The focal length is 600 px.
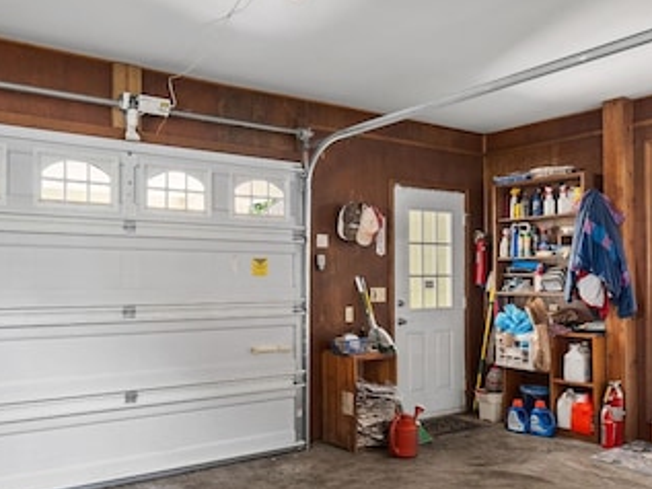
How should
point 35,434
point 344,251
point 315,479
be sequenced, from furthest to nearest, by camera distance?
point 344,251
point 315,479
point 35,434

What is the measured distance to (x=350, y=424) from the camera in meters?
4.63

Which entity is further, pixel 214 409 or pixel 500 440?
pixel 500 440

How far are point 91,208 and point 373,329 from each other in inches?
99.7

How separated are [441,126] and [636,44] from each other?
3.02 meters

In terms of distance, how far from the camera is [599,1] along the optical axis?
3.52 m

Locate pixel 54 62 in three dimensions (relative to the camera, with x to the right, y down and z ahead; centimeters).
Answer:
(-173, -116, 364)

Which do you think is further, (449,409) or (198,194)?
(449,409)

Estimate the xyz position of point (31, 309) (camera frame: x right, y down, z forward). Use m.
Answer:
(-1.78, 0.39, 3.36)

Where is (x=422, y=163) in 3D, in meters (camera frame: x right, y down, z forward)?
(0.84, -0.74, 5.88)

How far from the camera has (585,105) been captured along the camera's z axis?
18.4 feet

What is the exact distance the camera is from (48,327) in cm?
341

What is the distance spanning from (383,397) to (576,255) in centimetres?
194

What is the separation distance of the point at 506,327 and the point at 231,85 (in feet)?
10.9

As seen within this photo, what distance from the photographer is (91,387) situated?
3.57 metres

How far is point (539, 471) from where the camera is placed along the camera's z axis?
442 centimetres

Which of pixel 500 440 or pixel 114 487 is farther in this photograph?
pixel 500 440

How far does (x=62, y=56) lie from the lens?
3682mm

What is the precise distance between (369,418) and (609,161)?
2.89 metres

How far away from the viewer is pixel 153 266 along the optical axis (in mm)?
3919

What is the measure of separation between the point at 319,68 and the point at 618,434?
3663 millimetres

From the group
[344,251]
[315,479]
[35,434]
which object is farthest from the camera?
[344,251]

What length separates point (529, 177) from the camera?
591 centimetres
